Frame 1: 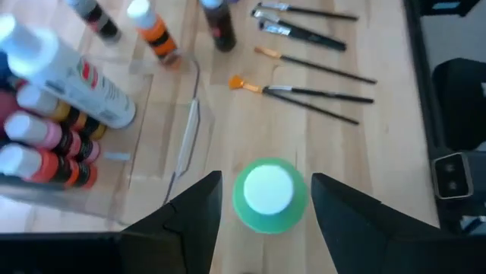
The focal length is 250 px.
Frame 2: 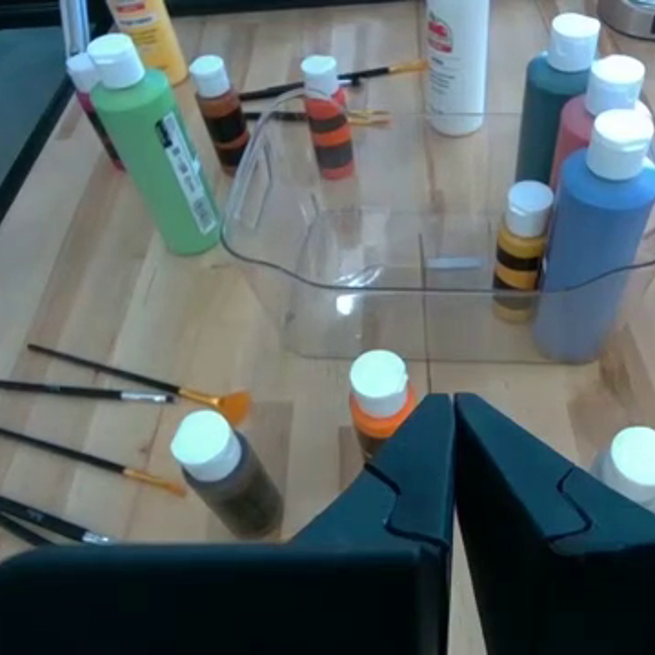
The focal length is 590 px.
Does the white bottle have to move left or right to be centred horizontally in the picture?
left
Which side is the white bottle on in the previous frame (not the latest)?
left
